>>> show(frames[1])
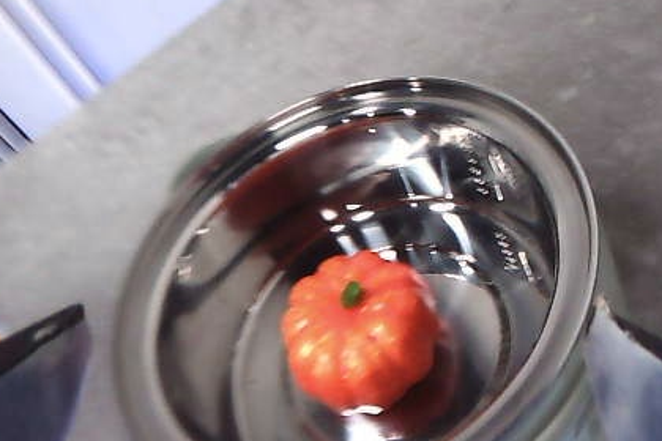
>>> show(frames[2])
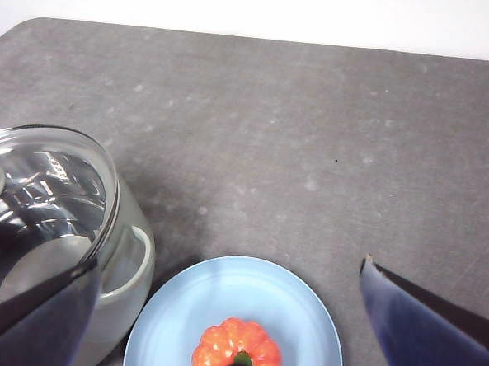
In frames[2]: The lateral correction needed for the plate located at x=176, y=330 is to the left.
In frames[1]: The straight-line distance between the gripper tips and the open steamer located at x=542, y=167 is 23 centimeters.
